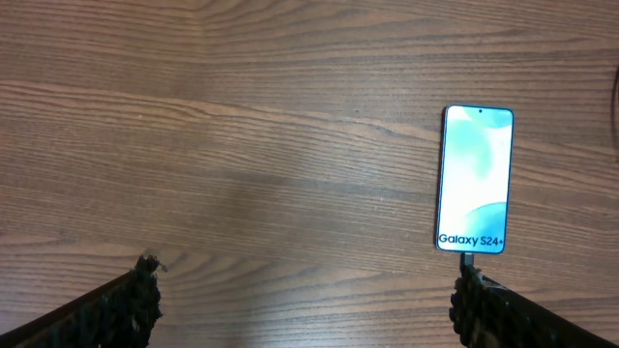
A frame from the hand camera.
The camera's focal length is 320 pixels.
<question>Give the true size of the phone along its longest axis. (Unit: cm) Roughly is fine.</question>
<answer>16 centimeters or so.</answer>
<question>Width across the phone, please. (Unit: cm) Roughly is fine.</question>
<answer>That'd be about 8 centimeters.</answer>
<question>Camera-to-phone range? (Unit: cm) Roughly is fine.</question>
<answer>Close to 34 centimeters.</answer>
